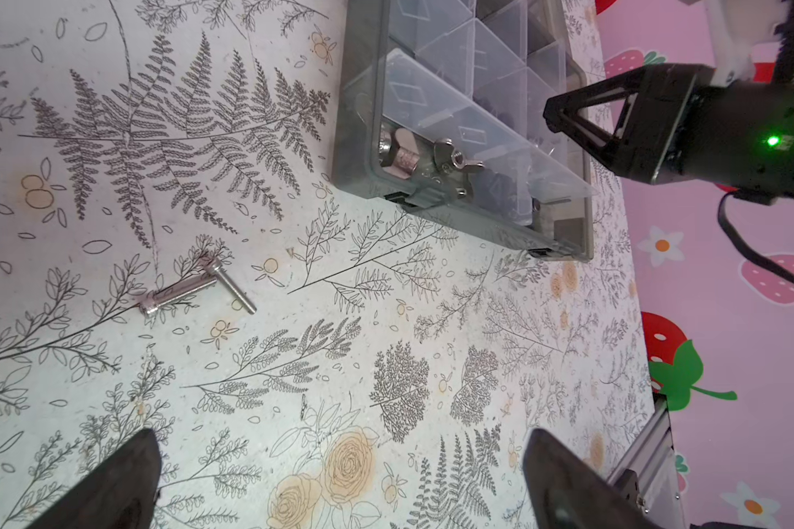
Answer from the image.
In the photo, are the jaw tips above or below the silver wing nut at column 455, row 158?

The jaw tips appear below the silver wing nut at column 455, row 158 in the photo.

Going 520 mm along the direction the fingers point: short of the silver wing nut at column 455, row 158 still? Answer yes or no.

No

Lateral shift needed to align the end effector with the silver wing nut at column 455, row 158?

It comes to 8.9 cm to the right.

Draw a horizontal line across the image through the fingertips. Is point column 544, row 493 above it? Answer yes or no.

No.

